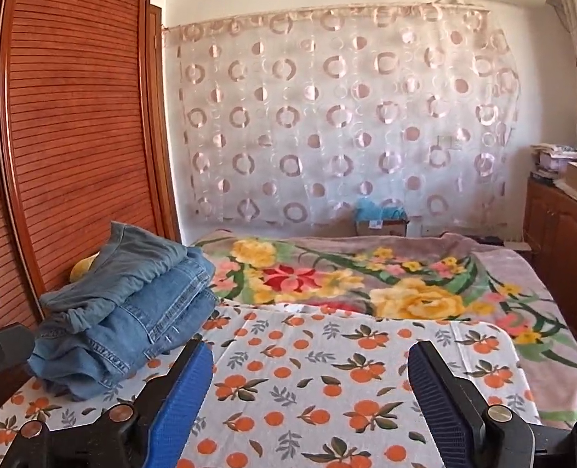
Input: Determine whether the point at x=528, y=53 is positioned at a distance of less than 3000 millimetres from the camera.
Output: yep
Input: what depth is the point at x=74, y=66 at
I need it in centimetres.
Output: 87.0 centimetres
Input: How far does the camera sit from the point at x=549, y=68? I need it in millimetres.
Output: 1559 millimetres
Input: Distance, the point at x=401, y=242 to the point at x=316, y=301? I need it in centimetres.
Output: 56.7 centimetres
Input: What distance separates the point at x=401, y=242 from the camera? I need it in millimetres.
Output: 1432 millimetres
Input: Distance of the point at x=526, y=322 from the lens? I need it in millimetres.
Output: 831 millimetres
